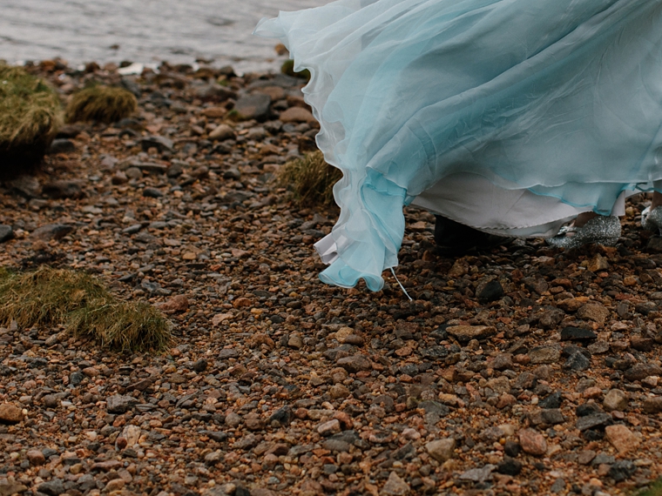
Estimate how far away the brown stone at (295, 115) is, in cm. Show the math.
Edge pixels: (279, 118), (315, 118)
Real size ≈ 28.0 cm
Size in pixels = 315 − 279 = 36 px
Focal length ≈ 930 px
Depth = focal length × real size ÷ size in pixels = 930 × 28.0 ÷ 36 = 723.3 cm
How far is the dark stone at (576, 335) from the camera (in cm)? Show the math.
Edge pixels: (560, 332), (597, 336)
Real size ≈ 15.2 cm
Size in pixels = √((597 − 560)² + (336 − 332)²) = 37 px
Depth = focal length × real size ÷ size in pixels = 930 × 15.2 ÷ 37 = 382.1 cm
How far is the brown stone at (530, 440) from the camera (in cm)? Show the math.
Edge pixels: (518, 442), (547, 442)
Real size ≈ 9.6 cm
Size in pixels = 547 − 518 = 29 px
Depth = focal length × real size ÷ size in pixels = 930 × 9.6 ÷ 29 = 307.9 cm
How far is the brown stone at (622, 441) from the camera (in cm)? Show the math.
Edge pixels: (612, 424), (634, 451)
Real size ≈ 11.8 cm
Size in pixels = √((634 − 612)² + (451 − 424)²) = 35 px
Depth = focal length × real size ÷ size in pixels = 930 × 11.8 ÷ 35 = 313.5 cm
